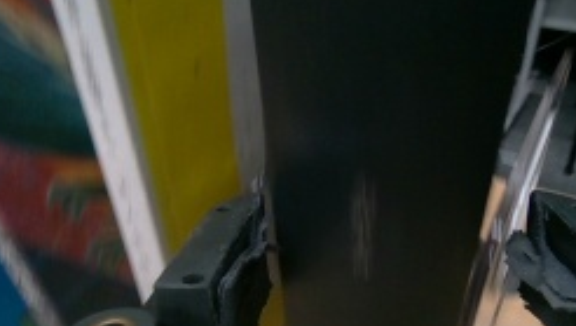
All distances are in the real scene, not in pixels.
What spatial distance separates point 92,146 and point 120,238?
0.133ft

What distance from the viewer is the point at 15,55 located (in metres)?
0.160

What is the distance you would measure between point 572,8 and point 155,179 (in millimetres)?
1811

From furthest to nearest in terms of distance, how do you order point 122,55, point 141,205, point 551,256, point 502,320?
point 502,320 → point 141,205 → point 122,55 → point 551,256

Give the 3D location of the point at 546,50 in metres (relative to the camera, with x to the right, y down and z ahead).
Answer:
(0.967, -0.424, 1.821)

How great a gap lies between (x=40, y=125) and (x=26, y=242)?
0.135 ft

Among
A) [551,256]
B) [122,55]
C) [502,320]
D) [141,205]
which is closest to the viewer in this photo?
[551,256]

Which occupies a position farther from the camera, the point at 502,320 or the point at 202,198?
the point at 502,320

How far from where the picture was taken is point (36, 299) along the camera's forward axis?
191 millimetres

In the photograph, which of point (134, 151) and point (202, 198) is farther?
point (202, 198)

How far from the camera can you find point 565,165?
56.34 inches

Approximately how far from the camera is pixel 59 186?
182 mm

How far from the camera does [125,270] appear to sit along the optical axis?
21.2cm

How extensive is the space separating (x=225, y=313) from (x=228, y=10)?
10.5cm

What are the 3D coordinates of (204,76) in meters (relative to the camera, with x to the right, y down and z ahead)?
(-0.024, -0.026, 0.157)

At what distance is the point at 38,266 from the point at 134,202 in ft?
0.171

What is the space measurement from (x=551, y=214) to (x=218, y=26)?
10.7cm

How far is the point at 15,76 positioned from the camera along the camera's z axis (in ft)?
0.530

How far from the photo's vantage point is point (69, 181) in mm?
184

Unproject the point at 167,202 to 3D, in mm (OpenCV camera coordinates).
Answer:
(-36, 12, 162)

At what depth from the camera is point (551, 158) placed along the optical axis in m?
1.459

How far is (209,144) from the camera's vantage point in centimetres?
16.7
